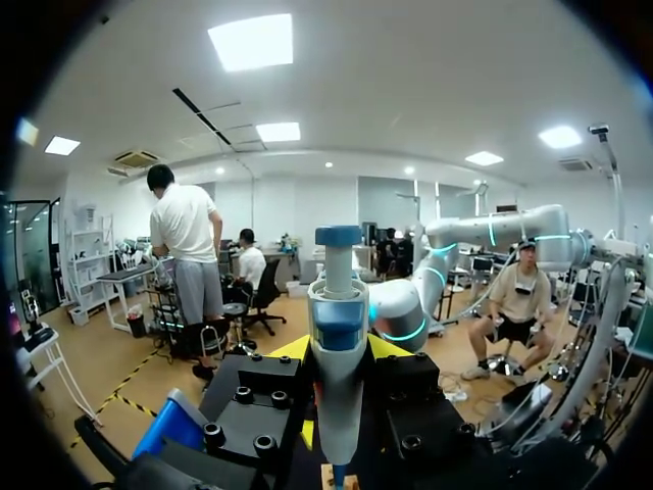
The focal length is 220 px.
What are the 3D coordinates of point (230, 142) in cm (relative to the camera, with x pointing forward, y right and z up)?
(280.2, -168.2, 178.6)

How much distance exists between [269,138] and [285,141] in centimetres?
39.5

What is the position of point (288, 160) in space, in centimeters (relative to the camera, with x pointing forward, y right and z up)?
(383.9, -92.6, 182.0)

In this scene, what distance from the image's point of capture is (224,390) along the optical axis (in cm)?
49.7

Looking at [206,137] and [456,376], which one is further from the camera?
[206,137]

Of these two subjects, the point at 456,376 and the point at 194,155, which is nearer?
the point at 456,376

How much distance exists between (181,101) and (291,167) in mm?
3129

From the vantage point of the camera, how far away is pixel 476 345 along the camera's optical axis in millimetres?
1381

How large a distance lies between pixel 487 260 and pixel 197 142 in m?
4.741

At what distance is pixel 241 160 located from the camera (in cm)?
348.7

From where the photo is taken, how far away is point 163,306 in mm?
1993

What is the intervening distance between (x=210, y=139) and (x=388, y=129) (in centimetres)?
263.7

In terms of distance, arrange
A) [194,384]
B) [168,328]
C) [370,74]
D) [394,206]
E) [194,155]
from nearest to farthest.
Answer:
1. [194,384]
2. [370,74]
3. [168,328]
4. [194,155]
5. [394,206]

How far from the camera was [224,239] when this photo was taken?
4.927m

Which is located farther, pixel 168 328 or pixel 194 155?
pixel 194 155

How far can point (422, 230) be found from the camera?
2219mm

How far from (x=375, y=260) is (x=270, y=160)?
3028 millimetres

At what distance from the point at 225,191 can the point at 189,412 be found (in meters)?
5.661

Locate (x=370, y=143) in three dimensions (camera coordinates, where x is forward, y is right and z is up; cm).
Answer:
(330.2, 58.8, 189.3)

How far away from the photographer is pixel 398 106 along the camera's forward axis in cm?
199.2

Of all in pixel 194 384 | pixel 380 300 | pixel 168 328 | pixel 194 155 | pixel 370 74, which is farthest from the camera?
pixel 194 155

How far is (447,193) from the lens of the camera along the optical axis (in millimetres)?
5635

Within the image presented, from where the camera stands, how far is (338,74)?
4.706ft
